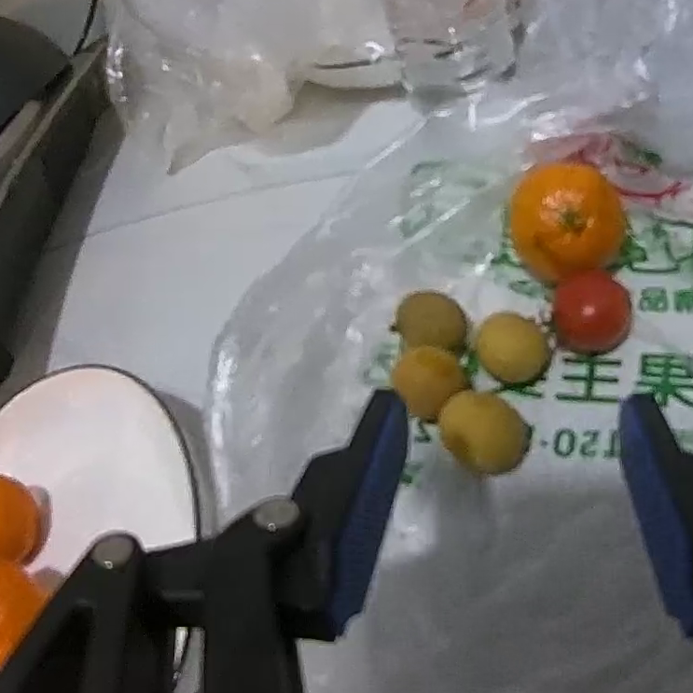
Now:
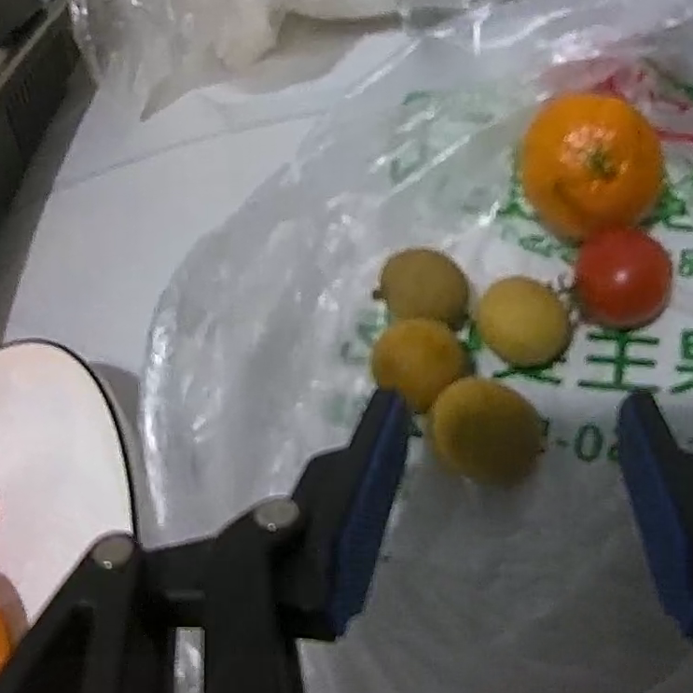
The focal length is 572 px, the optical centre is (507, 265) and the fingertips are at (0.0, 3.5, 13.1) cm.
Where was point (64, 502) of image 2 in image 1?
[115, 506]
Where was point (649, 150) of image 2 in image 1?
[613, 208]
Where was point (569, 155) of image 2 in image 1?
[546, 214]
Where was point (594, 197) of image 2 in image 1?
[567, 247]
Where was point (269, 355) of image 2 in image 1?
[304, 377]
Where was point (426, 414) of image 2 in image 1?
[435, 423]
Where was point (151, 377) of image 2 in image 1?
[217, 388]
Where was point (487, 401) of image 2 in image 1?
[482, 411]
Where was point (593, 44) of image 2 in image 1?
[566, 123]
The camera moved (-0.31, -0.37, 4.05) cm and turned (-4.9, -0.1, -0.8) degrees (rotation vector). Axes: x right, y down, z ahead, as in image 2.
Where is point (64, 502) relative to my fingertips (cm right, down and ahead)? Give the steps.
Match in image 1: (115, 506)
Lens distortion: too large to triangulate
Estimated depth ~ 13.7 cm
Right of the camera ~ -15.0 cm
Down from the camera ~ 8.0 cm
Offset = (right, down, depth) - fingertips = (-15.0, 8.0, 13.7) - (0.0, 3.5, 13.1) = (-15.0, 4.5, 0.6) cm
Is that point where the fingertips would close? no
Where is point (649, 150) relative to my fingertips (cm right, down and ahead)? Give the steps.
Match in image 1: (613, 208)
Lens distortion: too large to triangulate
Estimated depth ~ 16.3 cm
Right of the camera ~ 4.2 cm
Down from the camera ~ -3.4 cm
Offset = (right, down, depth) - fingertips = (4.2, -3.4, 16.3) - (0.0, 3.5, 13.1) = (4.2, -6.9, 3.2) cm
Is that point where the fingertips would close? no
